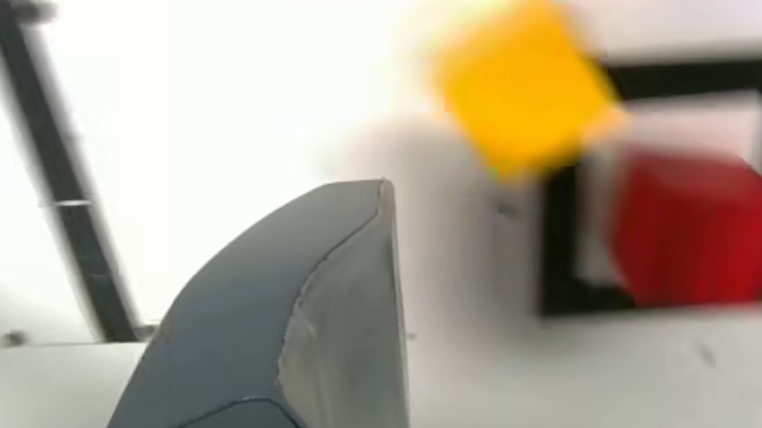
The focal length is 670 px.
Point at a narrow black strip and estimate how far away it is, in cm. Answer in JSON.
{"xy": [19, 60], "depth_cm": 23.1}
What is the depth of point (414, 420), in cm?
30.5
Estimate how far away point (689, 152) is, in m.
0.235
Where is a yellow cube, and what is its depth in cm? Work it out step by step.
Position in the image: (532, 102)
Opposite edges: (463, 128), (581, 54)
Apparent span = √((581 - 463)² + (128 - 54)²) = 139 px
True span ≈ 3.8 cm
Distance = focal length · true span / apparent span = 670 · 3.8 / 139 = 18.3 cm
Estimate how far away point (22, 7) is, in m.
0.222
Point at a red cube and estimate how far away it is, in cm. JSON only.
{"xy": [698, 223], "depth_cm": 20.1}
